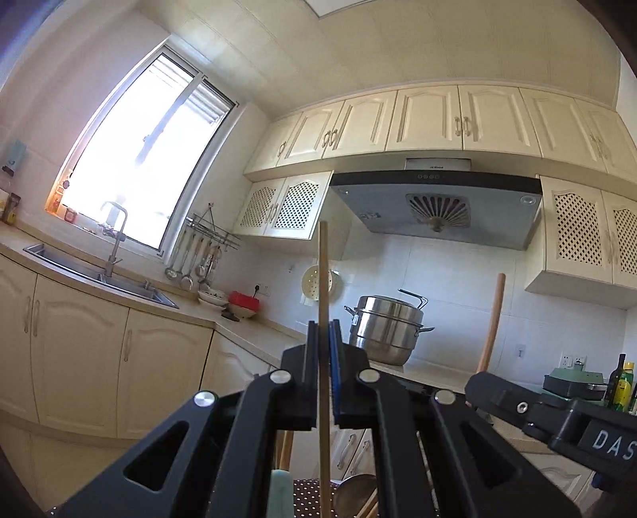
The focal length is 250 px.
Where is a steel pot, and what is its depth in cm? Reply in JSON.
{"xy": [385, 326], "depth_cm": 87.3}
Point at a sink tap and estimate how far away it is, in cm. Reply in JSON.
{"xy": [109, 272], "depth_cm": 94.4}
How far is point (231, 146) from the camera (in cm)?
160.4
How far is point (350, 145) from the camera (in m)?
1.191
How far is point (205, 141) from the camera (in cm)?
152.4
